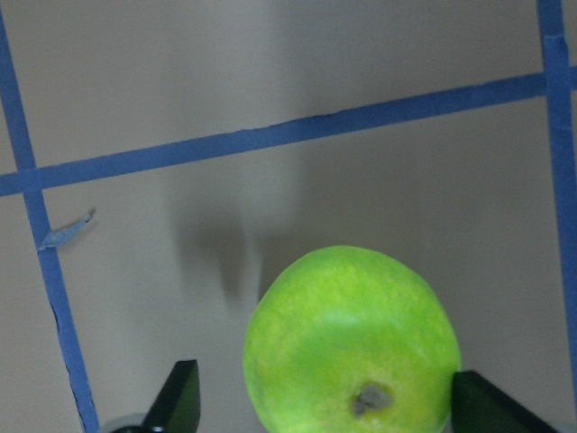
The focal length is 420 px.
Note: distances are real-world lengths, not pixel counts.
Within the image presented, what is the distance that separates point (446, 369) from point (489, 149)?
0.319 ft

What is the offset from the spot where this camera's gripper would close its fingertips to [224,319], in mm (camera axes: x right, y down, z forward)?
(-44, -9, 38)

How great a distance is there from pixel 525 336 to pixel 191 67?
0.632 ft

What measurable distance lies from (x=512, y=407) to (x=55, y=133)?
0.20 metres

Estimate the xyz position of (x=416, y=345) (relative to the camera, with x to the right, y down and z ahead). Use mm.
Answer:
(39, 40, 130)

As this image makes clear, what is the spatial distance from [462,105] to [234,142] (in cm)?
9.9

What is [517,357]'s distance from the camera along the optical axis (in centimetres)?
19.2

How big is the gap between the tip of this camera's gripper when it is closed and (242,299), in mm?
54

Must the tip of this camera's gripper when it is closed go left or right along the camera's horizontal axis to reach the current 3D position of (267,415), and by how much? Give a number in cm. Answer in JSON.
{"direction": "left", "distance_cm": 2.0}

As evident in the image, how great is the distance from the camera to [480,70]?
0.575 ft

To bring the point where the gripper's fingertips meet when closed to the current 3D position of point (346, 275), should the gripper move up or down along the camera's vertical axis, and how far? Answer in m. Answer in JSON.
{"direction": "up", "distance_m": 0.038}

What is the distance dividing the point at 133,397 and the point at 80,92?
0.15 metres

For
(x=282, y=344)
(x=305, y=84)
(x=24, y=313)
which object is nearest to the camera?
(x=282, y=344)

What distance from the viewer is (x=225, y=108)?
7.26 inches

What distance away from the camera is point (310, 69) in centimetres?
18.0

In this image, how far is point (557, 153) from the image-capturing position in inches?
7.02

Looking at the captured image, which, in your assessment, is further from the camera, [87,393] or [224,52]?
[87,393]

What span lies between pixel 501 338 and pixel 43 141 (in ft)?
0.75

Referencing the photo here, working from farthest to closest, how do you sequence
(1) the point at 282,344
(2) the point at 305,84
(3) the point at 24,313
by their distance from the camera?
(3) the point at 24,313
(2) the point at 305,84
(1) the point at 282,344

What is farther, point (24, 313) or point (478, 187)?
point (24, 313)

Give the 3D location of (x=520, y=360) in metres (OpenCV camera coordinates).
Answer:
(0.106, 0.065, 0.192)

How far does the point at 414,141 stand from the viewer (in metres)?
0.18

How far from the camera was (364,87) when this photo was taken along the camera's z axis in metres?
0.18

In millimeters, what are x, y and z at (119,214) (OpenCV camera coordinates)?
(-80, -2, 194)

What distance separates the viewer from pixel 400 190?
18.5 cm

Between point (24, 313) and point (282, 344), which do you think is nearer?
point (282, 344)

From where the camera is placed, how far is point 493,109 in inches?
6.99
